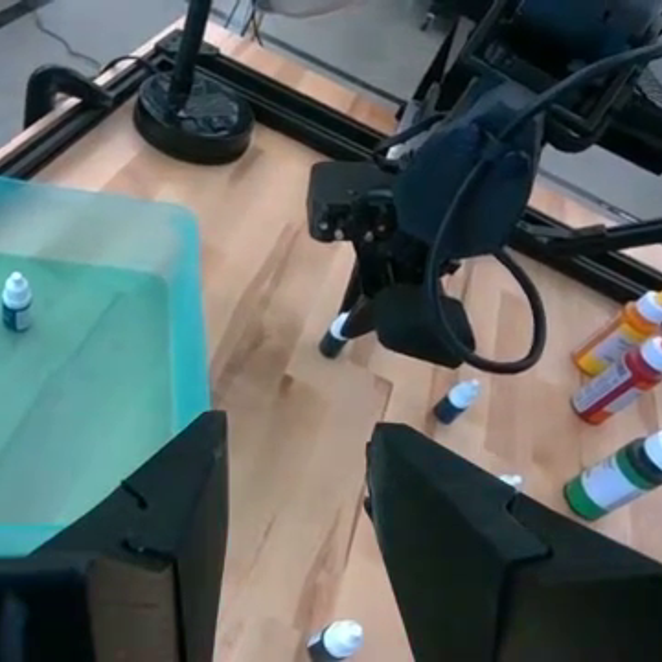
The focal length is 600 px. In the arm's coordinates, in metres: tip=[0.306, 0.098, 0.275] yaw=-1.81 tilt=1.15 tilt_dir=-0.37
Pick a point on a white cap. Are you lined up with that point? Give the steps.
White cap: pixel (342, 635)
Going straight down, the gripper lands: below the picture
Gap right in the picture ≈ 0.107 m
Gap up in the picture ≈ 0.047 m
Picture right, in the arm's axes = (cos(yaw), sin(yaw)) = (cos(-1.81), sin(-1.81)) = (-0.237, -0.972)
Picture up, in the arm's axes = (-sin(yaw), cos(yaw)) = (0.972, -0.237)
Move = gap right × picture right + gap up × picture up = 0.107 × (-0.237, -0.972) + 0.047 × (0.972, -0.237) = (0.020, -0.115) m
Target = tip + move = (0.306, 0.098) + (0.020, -0.115) = (0.326, -0.017) m
Length of the move = √(0.020² + (-0.115)²) = 0.117 m
Lined up (within 0.02 m)? 0.117 ≥ 0.02, so no
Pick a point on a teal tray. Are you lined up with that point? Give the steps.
Teal tray: pixel (2, 420)
Going straight down, the gripper lands: below the picture
Gap right in the picture ≈ -0.103 m
Gap up in the picture ≈ 0.164 m
Picture right, in the arm's axes = (cos(yaw), sin(yaw)) = (cos(-1.81), sin(-1.81)) = (-0.237, -0.972)
Picture up, in the arm's axes = (-sin(yaw), cos(yaw)) = (0.972, -0.237)
Move = gap right × picture right + gap up × picture up = -0.103 × (-0.237, -0.972) + 0.164 × (0.972, -0.237) = (0.184, 0.061) m
Target = tip + move = (0.306, 0.098) + (0.184, 0.061) = (0.490, 0.159) m
Length of the move = √(0.184² + 0.061²) = 0.194 m
Lined up (within 0.02 m)? 0.194 ≥ 0.02, so no
